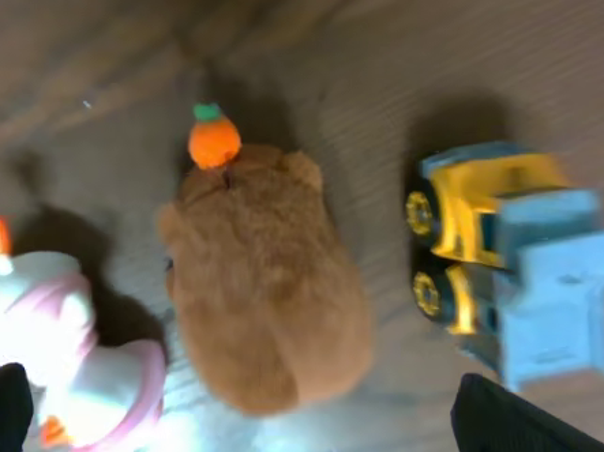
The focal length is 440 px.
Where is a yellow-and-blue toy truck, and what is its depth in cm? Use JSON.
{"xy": [516, 272], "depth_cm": 17.1}
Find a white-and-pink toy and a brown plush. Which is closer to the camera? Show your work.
White-and-pink toy: at (59, 346), depth ~ 19.2 cm
Brown plush: at (267, 294), depth ~ 15.8 cm
Comparison: 15.8 < 19.2
Closer: brown plush
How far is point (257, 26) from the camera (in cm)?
21.6
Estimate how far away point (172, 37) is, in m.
0.214
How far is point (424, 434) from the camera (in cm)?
25.9
